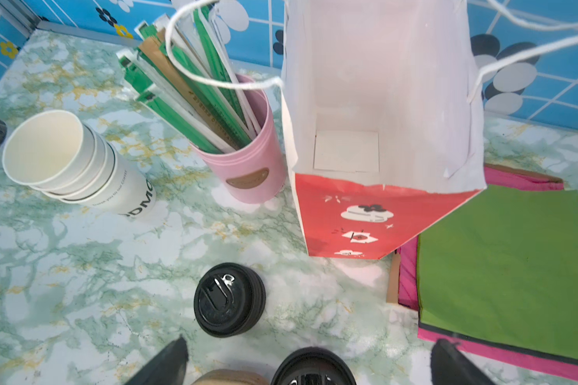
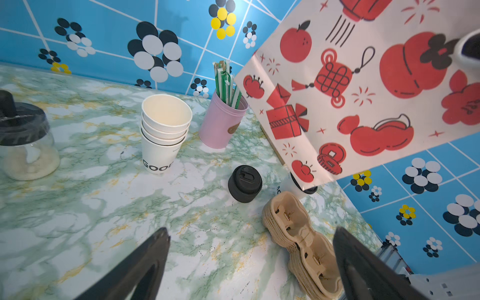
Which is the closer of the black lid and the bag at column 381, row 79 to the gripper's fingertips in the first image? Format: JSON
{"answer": "black lid"}
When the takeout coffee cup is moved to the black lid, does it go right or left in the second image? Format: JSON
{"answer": "right"}
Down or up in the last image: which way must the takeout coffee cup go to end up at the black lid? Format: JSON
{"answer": "down"}
